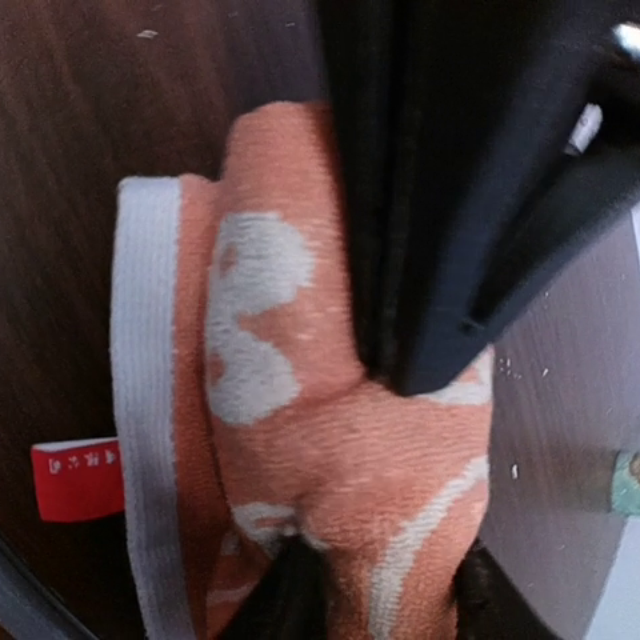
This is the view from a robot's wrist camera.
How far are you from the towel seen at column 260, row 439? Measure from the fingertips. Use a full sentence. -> The Euclidean distance from the gripper fingertips to the towel seen at column 260, row 439 is 1.7 in.
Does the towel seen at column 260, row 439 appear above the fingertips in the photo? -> Yes.
